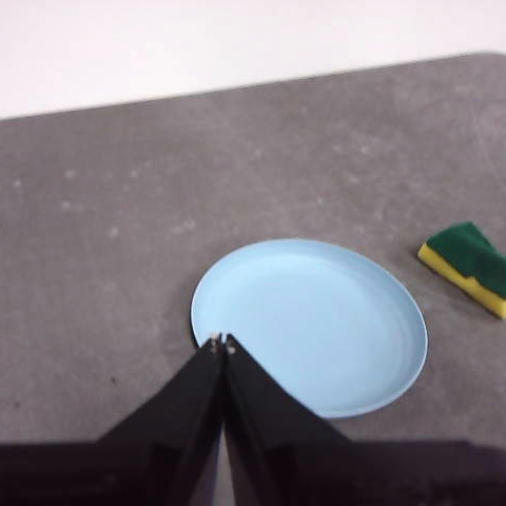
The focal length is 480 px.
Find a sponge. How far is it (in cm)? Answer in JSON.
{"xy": [485, 269], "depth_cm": 45.9}
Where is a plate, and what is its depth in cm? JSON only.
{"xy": [310, 324], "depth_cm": 44.0}
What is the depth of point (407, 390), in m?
0.394
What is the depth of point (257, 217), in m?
0.570
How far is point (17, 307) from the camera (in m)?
0.450
